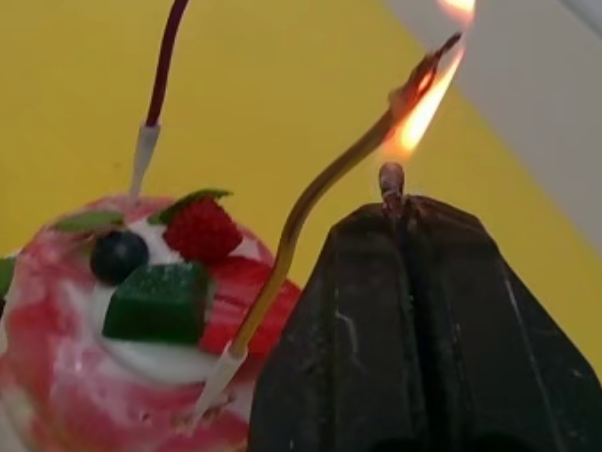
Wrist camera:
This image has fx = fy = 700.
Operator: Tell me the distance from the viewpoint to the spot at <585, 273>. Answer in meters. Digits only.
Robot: 0.386
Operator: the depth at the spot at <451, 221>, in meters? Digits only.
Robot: 0.082
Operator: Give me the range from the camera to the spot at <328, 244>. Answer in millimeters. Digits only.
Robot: 79
